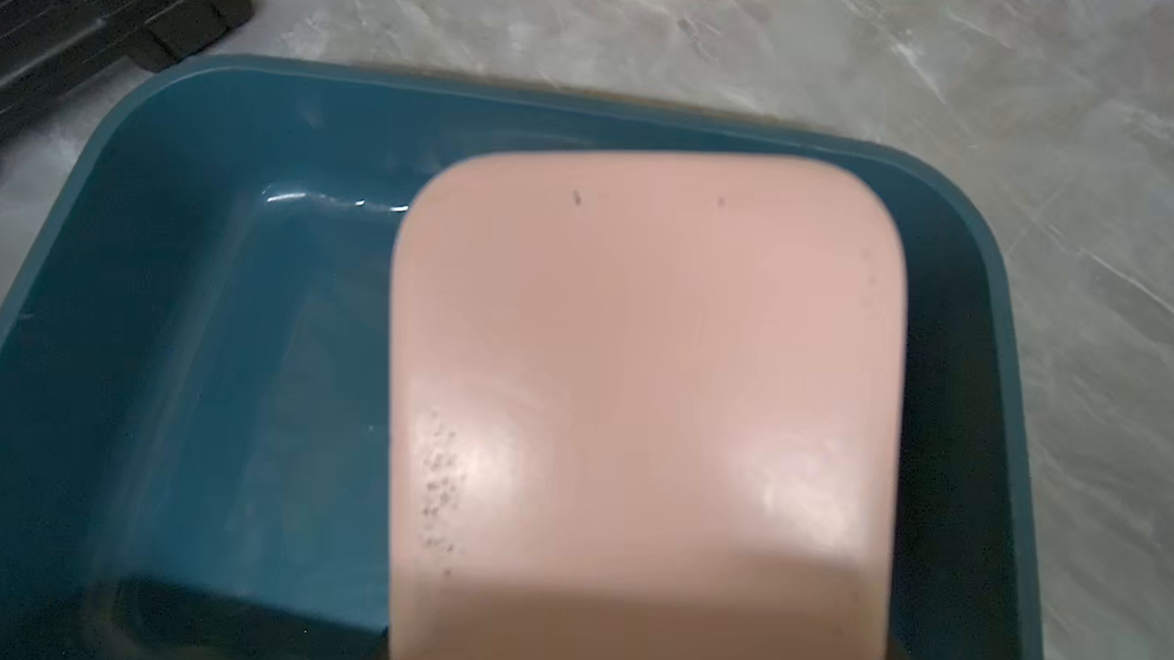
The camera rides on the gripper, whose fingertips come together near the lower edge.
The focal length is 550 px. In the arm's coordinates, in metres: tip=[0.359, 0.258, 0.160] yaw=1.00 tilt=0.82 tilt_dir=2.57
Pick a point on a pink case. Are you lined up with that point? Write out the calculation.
Pink case: pixel (643, 403)
Where the gripper would land, going straight down: (596, 599)
Offset right in the picture ≈ 0.006 m
Offset up in the picture ≈ 0.032 m
Picture right, in the arm's axes = (cos(yaw), sin(yaw)) = (cos(1.00), sin(1.00)) = (0.540, 0.841)
Picture up, in the arm's axes = (-sin(yaw), cos(yaw)) = (-0.841, 0.540)
Move = offset right × picture right + offset up × picture up = 0.006 × (0.540, 0.841) + 0.032 × (-0.841, 0.540) = (-0.024, 0.022) m
New position = tip + move = (0.359, 0.258) + (-0.024, 0.022) = (0.335, 0.280) m
Distance to move = √((-0.024)² + 0.022²) = 0.033 m
Lined up (within 0.02 m)? 0.033 ≥ 0.02, so no
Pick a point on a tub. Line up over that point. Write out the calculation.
Tub: pixel (169, 358)
Where the gripper would land, going straight down: (596, 599)
Offset right in the picture ≈ -0.191 m
Offset up in the picture ≈ 0.091 m
Picture right, in the arm's axes = (cos(yaw), sin(yaw)) = (cos(1.00), sin(1.00)) = (0.540, 0.841)
Picture up, in the arm's axes = (-sin(yaw), cos(yaw)) = (-0.841, 0.540)
Move = offset right × picture right + offset up × picture up = -0.191 × (0.540, 0.841) + 0.091 × (-0.841, 0.540) = (-0.180, -0.111) m
New position = tip + move = (0.359, 0.258) + (-0.180, -0.111) = (0.179, 0.147) m
Distance to move = √((-0.180)² + (-0.111)²) = 0.211 m
Already lined up (within 0.02 m)? 0.211 ≥ 0.02, so no
